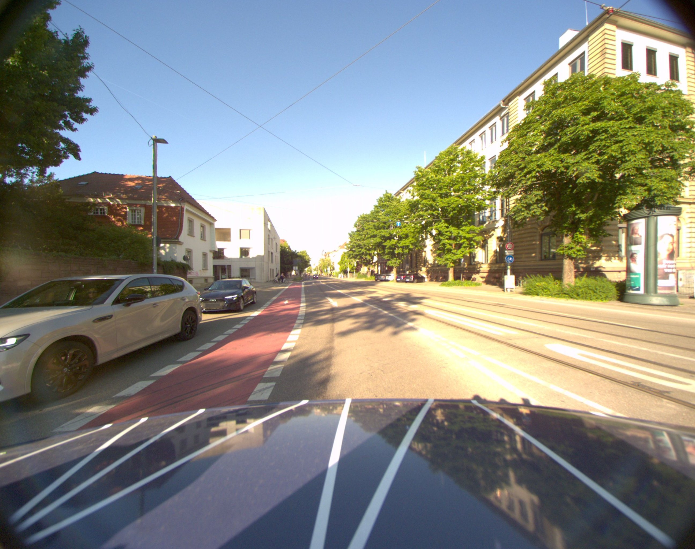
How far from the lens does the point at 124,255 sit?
14039 mm

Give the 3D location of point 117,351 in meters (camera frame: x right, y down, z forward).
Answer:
(-3.87, 1.24, 4.08)

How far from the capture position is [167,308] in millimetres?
5409

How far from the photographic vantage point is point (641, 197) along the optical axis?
10856 mm

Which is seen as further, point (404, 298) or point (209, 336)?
point (404, 298)

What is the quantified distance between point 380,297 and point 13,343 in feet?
47.3

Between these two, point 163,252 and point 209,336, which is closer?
point 209,336

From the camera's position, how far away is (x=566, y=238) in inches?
567

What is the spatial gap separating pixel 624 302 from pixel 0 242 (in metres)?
28.1

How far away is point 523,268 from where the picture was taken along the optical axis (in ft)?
76.7

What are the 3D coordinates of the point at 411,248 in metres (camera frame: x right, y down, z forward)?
(10.58, -4.85, 41.50)

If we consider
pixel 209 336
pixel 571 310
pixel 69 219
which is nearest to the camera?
pixel 209 336

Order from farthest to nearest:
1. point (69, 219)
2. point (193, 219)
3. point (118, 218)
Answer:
point (193, 219) → point (118, 218) → point (69, 219)

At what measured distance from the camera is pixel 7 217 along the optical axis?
10005 mm

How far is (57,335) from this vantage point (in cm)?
322

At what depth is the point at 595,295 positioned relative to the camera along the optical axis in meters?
12.6

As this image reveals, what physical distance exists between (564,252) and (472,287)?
10645 mm

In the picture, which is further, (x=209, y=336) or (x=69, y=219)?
(x=69, y=219)

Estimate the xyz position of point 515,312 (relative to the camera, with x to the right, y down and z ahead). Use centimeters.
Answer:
(675, 143, 988)

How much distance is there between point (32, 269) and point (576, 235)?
2471cm

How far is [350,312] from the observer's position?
1025cm

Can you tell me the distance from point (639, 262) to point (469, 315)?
934 centimetres

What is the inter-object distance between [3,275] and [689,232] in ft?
129
